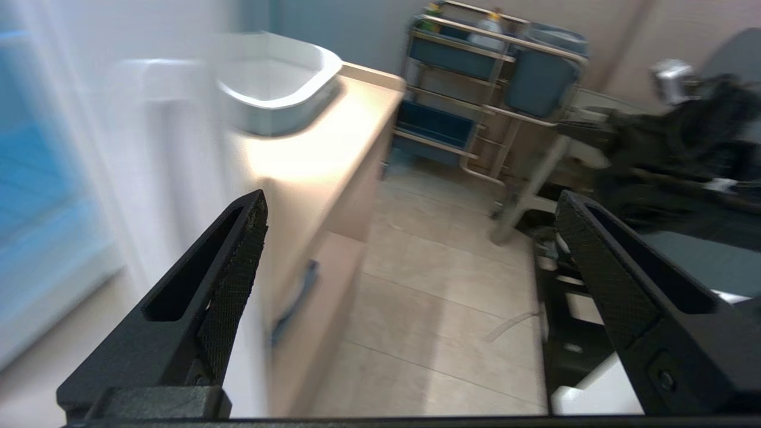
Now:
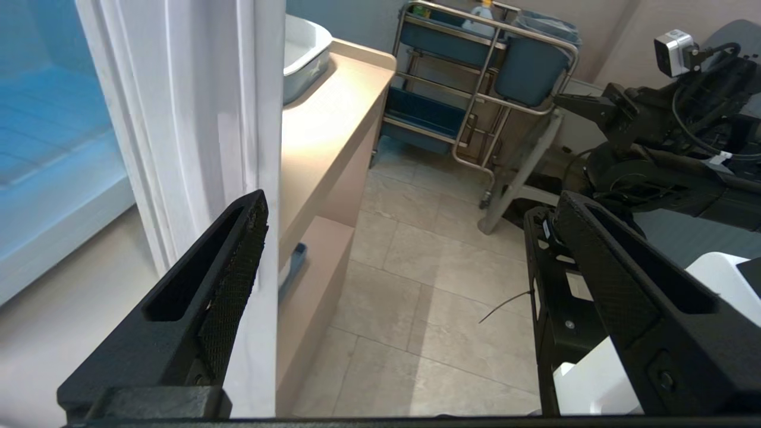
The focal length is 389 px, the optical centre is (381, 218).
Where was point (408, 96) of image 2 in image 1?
[418, 108]
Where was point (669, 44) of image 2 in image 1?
[667, 74]
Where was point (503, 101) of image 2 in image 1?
[513, 113]
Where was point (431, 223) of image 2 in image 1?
[443, 235]
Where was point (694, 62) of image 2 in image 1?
[693, 91]
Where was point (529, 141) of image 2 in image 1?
[539, 152]
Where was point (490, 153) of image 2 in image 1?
[502, 164]
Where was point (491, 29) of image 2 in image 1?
[500, 42]
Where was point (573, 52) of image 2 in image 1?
[581, 63]
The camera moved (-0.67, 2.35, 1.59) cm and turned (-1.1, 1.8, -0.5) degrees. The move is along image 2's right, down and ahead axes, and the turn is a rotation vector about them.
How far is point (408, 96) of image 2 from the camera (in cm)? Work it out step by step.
Same point in image 1: (418, 108)
Lens distortion: small
Corrected for the turn = (418, 108) rotated by (1.1, -1.8, 0.5) degrees = (407, 100)
Shift in y = 100 - 96 = 4 px, too small to triangulate
Depth ≈ 209.4 cm
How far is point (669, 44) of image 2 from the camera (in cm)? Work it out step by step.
Same point in image 1: (667, 74)
Lens distortion: small
Corrected for the turn = (667, 74) rotated by (1.1, -1.8, 0.5) degrees = (652, 71)
Shift in y = 71 - 44 = 27 px
Pixels from centre = 71 - 218 = -147 px
Depth = (focal length * move down - pixels from centre * move ahead) / shift = (389 * 2.35 - (-147) * 1.59) / 27 = (914.15 - (-233.73)) / 27 = 1147.88 / 27 = 42.5 cm
